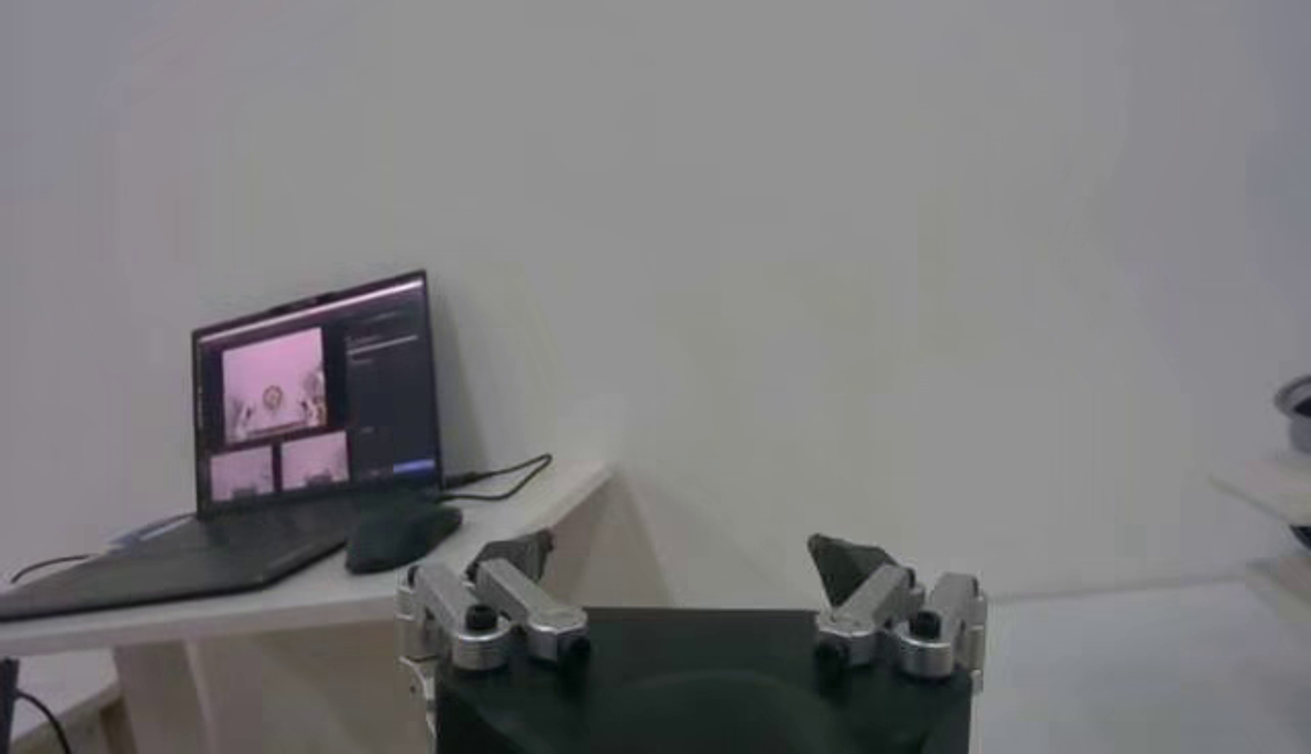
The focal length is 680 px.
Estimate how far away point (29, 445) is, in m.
0.952
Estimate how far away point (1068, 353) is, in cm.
63.4
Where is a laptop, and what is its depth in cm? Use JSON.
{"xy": [312, 373], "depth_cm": 78.5}
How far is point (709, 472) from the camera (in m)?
0.726
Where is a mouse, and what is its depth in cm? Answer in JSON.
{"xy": [398, 533], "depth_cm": 49.0}
